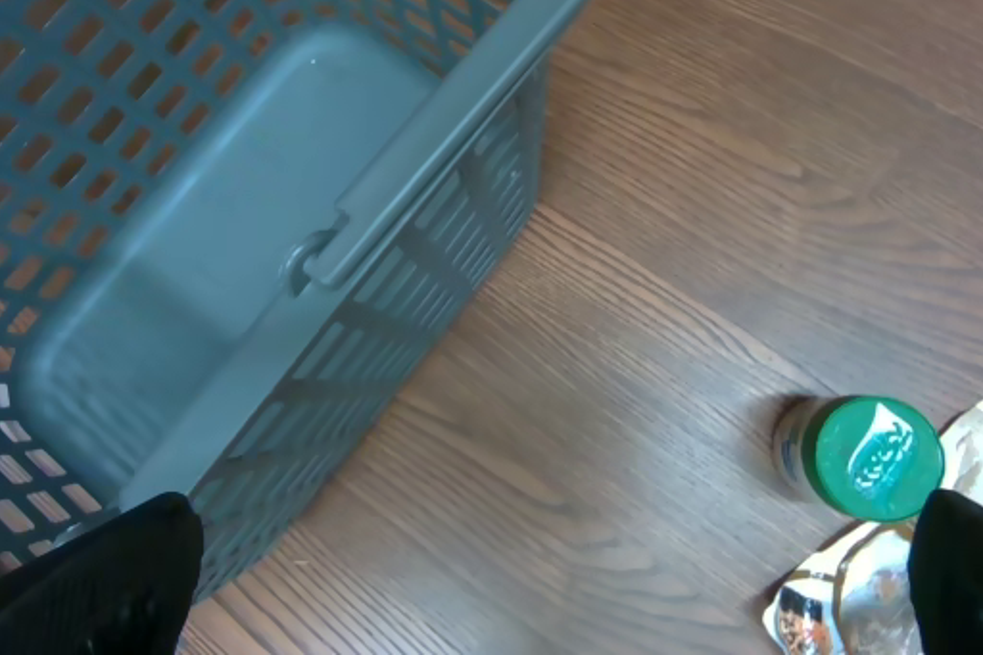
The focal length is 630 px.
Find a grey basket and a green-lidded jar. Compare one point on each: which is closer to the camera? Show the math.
Grey basket: pixel (229, 152), depth: about 44.4 cm
Green-lidded jar: pixel (855, 444), depth: about 32.3 cm
Comparison: 32.3 < 44.4
Answer: green-lidded jar
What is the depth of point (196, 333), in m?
0.42
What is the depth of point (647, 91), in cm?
46.0
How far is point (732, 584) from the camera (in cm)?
39.8
